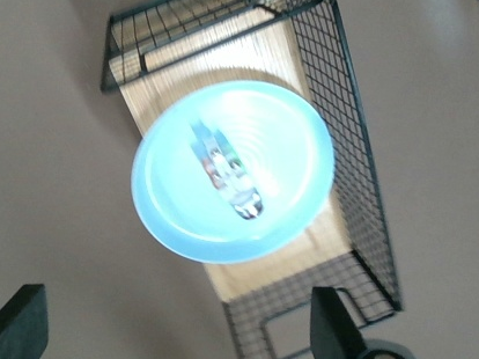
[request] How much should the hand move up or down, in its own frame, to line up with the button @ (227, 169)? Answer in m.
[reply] Up: 0.020 m
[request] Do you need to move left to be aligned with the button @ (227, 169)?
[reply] No
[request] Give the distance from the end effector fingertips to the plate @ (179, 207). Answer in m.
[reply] Approx. 0.261 m
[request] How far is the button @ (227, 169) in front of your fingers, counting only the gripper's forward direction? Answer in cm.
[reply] Approx. 21.4 cm
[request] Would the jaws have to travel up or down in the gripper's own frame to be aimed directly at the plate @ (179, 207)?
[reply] Down
